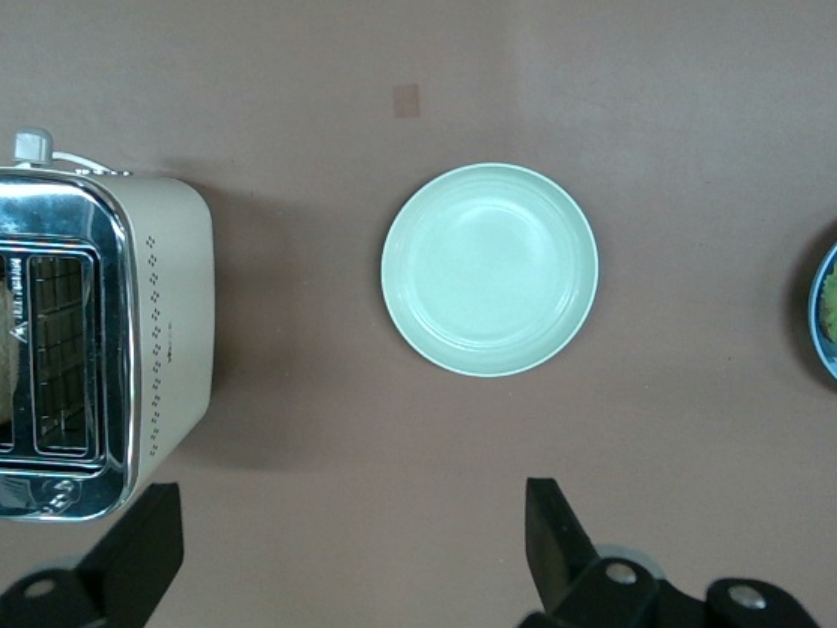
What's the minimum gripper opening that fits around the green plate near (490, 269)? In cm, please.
Roughly 20.3 cm.
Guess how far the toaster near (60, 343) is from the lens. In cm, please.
Roughly 42.4 cm.
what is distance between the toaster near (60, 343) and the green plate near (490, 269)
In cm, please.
Roughly 36.4 cm.
